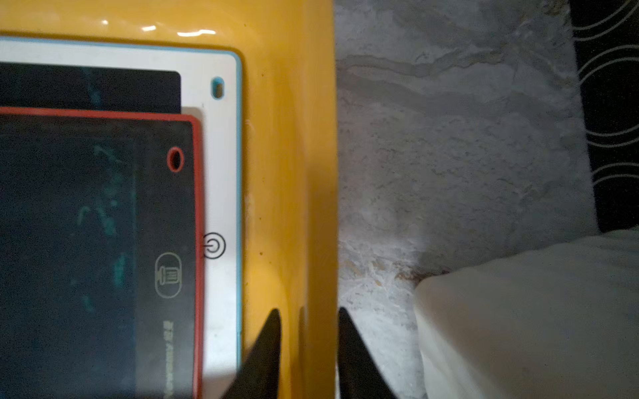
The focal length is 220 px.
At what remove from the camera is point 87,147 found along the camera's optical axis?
0.10m

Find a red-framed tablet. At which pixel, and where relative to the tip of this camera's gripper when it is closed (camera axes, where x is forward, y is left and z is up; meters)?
(86, 241), offset (0.005, 0.101, 0.031)

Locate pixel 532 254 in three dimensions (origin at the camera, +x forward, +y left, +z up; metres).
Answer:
(0.137, -0.136, -0.034)

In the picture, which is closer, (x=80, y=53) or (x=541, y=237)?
(x=80, y=53)

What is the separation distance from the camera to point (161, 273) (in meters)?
0.10

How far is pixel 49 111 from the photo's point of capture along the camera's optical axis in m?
0.10

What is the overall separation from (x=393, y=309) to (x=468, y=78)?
0.449ft

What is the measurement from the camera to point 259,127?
11.5 cm

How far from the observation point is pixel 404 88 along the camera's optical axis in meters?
0.13

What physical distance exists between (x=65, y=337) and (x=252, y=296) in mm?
82

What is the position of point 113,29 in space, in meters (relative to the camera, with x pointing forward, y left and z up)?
(0.106, 0.093, 0.074)

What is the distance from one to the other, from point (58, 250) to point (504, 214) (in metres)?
0.24

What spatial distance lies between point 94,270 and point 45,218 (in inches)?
1.18

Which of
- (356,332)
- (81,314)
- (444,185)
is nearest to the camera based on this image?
(356,332)

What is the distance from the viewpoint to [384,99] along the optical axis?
0.13m

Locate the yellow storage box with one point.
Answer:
(290, 138)

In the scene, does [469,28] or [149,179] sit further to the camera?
[469,28]

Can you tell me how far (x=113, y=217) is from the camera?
10.2cm

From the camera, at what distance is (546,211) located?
142mm
